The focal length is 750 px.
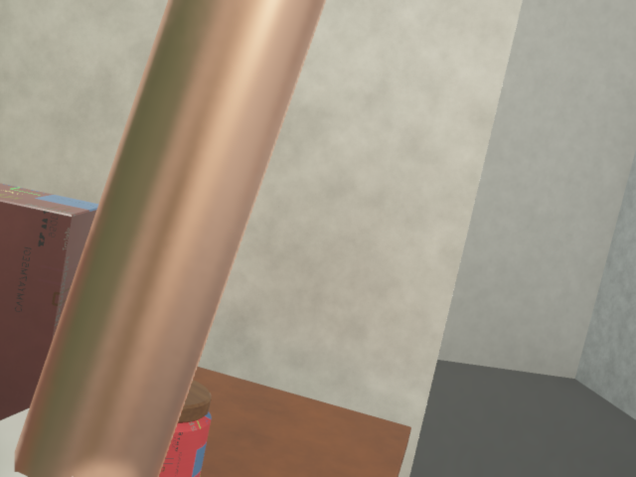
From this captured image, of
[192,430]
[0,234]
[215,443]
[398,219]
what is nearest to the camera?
[0,234]

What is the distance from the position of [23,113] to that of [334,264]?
54.7cm

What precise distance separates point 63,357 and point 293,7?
17.9cm

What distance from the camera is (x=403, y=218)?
1059 millimetres

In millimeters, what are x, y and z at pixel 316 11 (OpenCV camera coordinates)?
(-1, -100, 329)

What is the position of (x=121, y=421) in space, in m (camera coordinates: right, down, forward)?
(-0.083, 0.078, 0.319)

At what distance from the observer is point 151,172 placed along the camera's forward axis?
31.2 centimetres

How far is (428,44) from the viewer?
3.376ft

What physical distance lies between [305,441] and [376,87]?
0.496 m

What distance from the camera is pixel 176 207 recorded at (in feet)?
1.023

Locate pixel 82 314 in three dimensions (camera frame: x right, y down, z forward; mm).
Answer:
(-100, 32, 320)

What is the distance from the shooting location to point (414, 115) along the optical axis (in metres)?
1.042

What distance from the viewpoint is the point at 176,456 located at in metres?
0.586

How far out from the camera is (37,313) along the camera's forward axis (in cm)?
39.9

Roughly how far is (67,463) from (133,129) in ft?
0.473

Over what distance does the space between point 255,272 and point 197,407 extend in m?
0.530

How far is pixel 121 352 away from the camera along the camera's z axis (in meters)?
0.315

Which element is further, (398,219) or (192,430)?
(398,219)

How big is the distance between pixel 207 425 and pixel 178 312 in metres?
0.312

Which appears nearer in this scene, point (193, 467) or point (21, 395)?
point (21, 395)

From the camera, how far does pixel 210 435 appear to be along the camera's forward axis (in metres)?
0.801

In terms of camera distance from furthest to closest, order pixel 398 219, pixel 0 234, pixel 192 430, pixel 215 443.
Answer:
1. pixel 398 219
2. pixel 215 443
3. pixel 192 430
4. pixel 0 234
